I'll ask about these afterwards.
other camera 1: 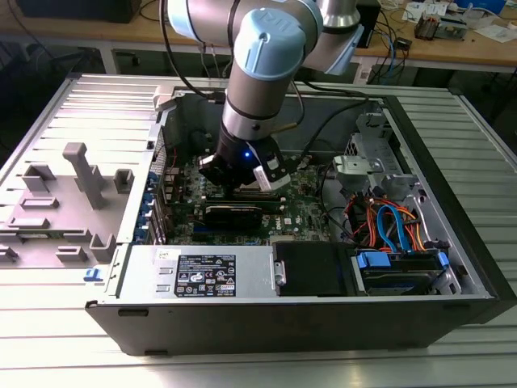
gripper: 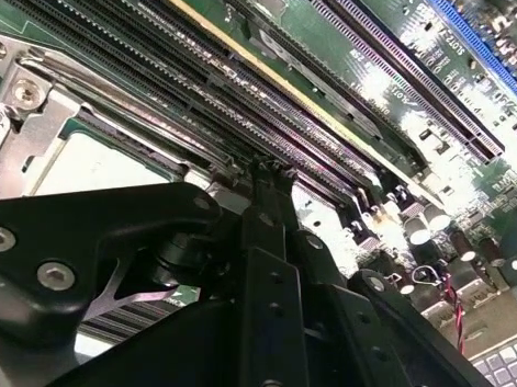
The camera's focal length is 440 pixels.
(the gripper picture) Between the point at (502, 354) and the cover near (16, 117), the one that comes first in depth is the cover near (16, 117).
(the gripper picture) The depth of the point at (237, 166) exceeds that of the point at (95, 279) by 7.9 centimeters.
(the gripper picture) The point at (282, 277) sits 9.5 centimeters from the camera.
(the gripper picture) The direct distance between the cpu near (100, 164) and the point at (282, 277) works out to 7.7 centimeters.
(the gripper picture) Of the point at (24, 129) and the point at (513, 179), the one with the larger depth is the point at (513, 179).
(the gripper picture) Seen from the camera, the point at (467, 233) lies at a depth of 19.1 centimeters.
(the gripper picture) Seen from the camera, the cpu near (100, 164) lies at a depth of 13.9 centimeters.
